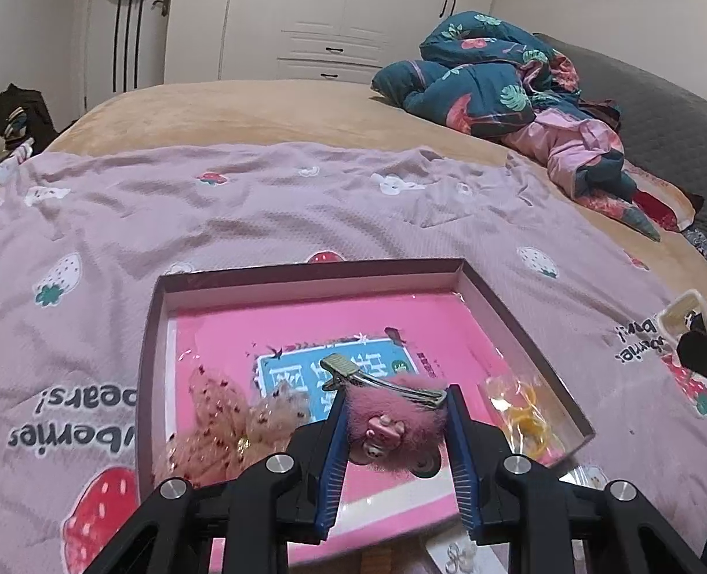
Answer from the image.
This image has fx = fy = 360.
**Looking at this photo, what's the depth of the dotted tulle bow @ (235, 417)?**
19.7 centimetres

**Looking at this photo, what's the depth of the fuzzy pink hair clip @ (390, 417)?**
11.5 centimetres

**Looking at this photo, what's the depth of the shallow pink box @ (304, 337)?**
29.1 centimetres

